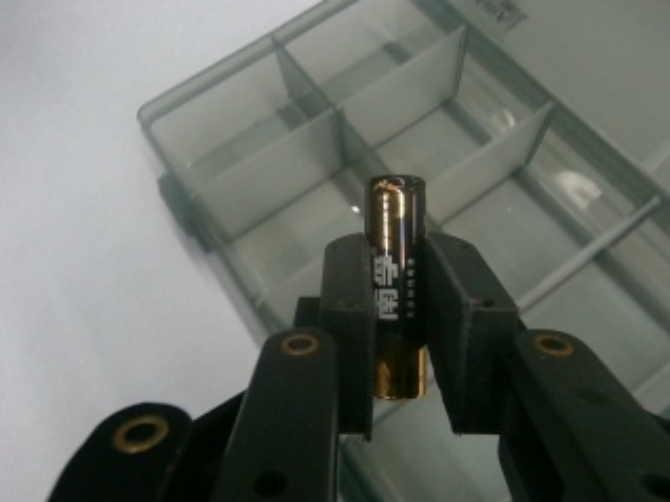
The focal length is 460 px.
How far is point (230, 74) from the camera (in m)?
0.191
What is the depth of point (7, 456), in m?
0.177
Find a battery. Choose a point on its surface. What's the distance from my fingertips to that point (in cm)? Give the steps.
Where the fingertips would meet: at (389, 279), depth ≈ 11.2 cm
Battery: at (395, 192), depth ≈ 9.9 cm
Forward = object depth - fingertip depth = 9.9 - 11.2 = -1.3 cm
Right of the fingertips ≈ 0.0 cm
Down from the fingertips ≈ -1.9 cm
Straight-line distance = √(forward² + right² + down²) = √((-1.3)² + 0.0² + (-1.9)²) = 2.3 cm
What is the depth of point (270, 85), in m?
0.210
